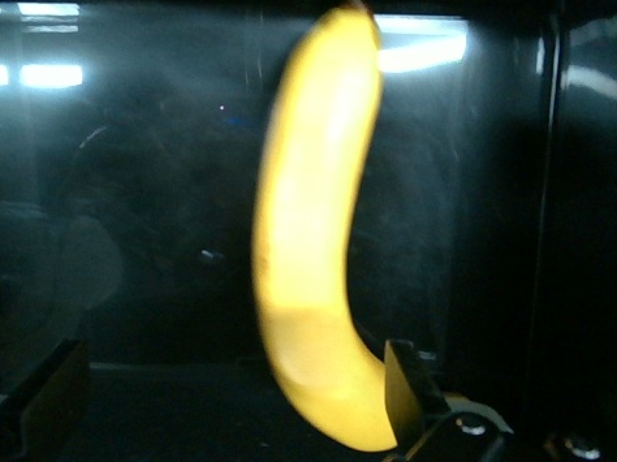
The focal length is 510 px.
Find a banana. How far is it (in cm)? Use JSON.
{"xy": [320, 129], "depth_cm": 17.8}
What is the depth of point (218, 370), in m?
0.23
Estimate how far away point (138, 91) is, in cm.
21.3
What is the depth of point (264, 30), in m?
0.21
